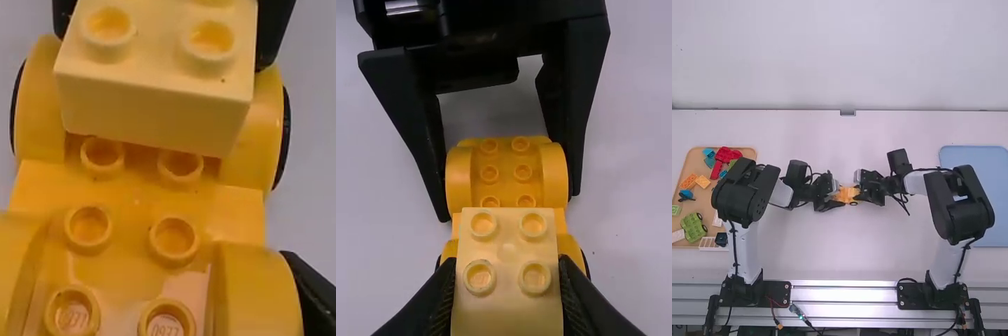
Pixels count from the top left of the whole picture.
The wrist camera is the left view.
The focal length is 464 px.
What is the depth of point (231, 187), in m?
0.094
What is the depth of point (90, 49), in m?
0.076
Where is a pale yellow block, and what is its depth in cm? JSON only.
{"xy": [155, 110], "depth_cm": 7.9}
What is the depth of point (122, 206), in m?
0.091
